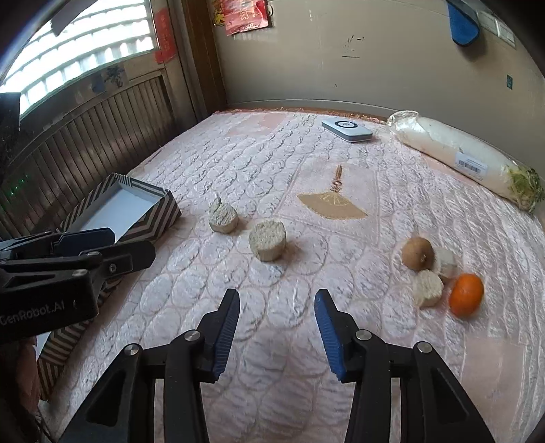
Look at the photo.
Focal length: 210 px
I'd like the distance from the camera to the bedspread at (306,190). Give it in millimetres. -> 236 millimetres from the camera.
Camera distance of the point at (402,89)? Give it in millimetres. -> Around 454 millimetres.
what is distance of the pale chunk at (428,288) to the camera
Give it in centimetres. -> Depth: 11.8 centimetres.
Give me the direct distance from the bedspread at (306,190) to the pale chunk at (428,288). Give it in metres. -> ~0.162 metres
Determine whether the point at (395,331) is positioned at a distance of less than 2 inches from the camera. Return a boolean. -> False
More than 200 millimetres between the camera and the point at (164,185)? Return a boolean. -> True
